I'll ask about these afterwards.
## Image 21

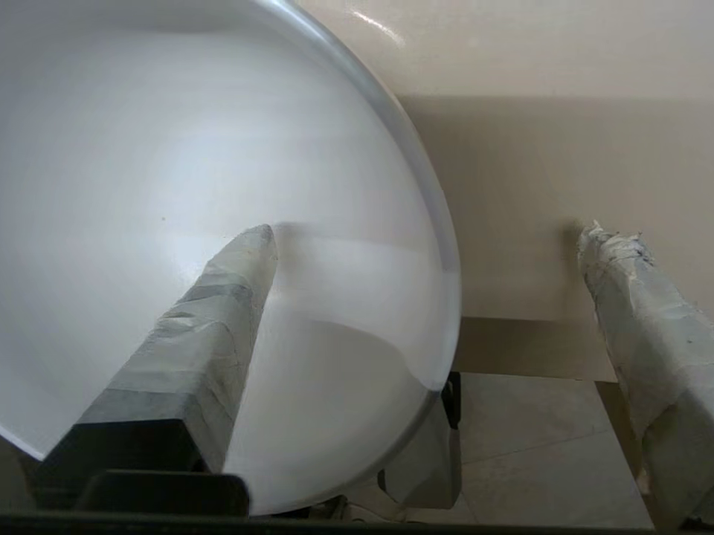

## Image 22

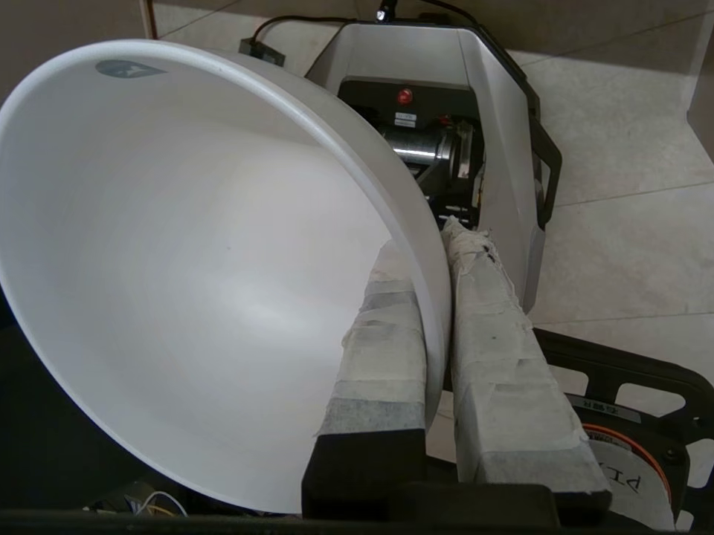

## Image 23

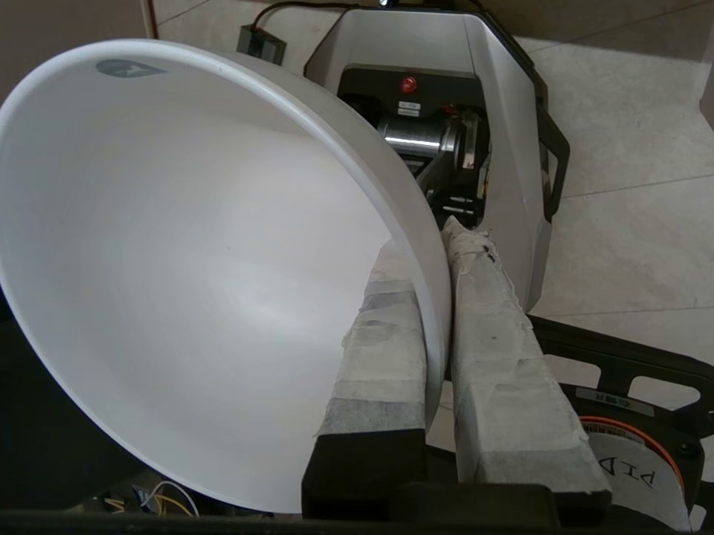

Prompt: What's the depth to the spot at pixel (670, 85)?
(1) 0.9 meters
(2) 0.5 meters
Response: (1) 0.9 meters

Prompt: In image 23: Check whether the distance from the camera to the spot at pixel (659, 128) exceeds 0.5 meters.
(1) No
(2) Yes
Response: (2) Yes

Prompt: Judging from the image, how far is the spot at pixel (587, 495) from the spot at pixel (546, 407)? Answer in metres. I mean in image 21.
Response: 0.4 meters.

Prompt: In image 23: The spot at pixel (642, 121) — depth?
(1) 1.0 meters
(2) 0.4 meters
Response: (1) 1.0 meters

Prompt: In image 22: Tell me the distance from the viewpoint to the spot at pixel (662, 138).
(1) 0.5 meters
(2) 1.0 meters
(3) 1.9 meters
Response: (2) 1.0 meters

